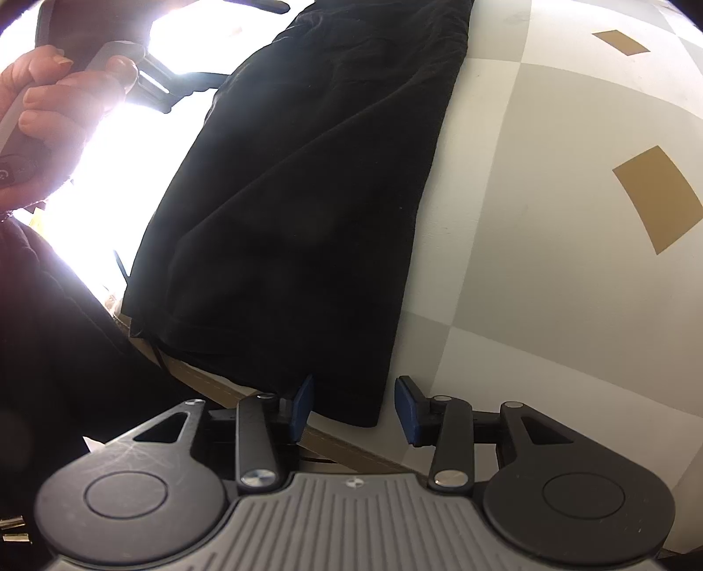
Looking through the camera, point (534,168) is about 0.14 m away.
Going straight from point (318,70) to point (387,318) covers 0.20 m.
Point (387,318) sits 0.15 m from the camera.
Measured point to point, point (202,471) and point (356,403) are 0.10 m apart.
